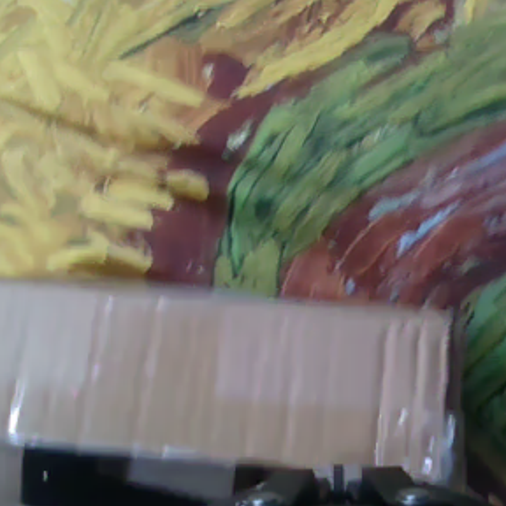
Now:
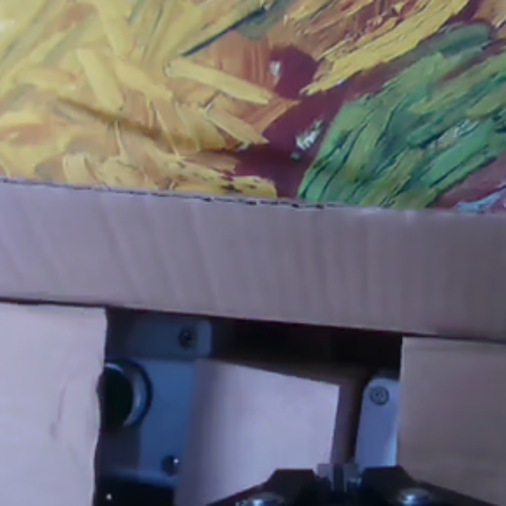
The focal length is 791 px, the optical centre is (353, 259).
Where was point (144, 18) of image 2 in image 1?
[84, 22]
